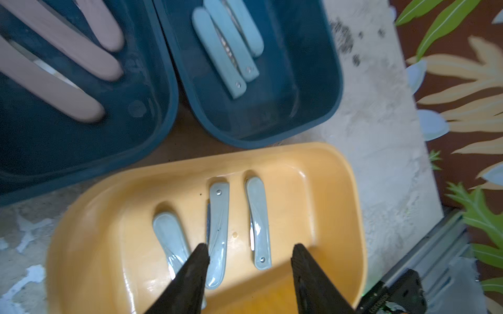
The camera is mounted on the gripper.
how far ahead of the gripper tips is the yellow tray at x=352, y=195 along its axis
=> 3.4 inches
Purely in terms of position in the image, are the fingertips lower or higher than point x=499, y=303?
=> Higher
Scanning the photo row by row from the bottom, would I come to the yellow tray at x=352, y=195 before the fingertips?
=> Nope
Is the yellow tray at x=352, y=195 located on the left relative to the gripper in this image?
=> Nope
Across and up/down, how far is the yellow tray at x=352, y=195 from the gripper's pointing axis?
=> Right: 4.3 inches and down: 1.2 inches
